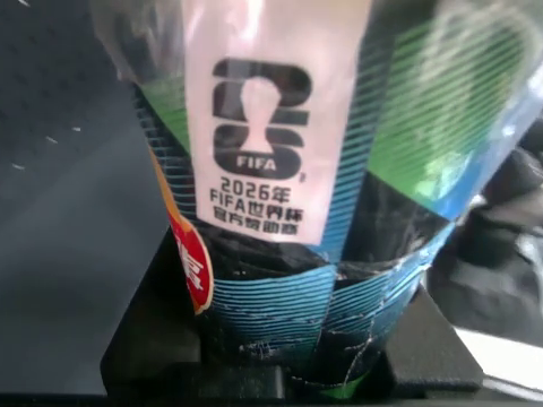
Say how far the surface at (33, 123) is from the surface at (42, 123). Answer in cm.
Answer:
0.7 centimetres.
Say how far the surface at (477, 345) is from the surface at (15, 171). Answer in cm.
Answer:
46.9 centimetres.
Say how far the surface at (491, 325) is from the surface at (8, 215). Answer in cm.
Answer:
49.6 centimetres.
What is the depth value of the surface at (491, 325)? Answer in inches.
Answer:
17.6 inches.
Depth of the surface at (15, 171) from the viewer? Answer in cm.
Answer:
19.7 centimetres.
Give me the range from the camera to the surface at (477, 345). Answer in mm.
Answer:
421 millimetres.
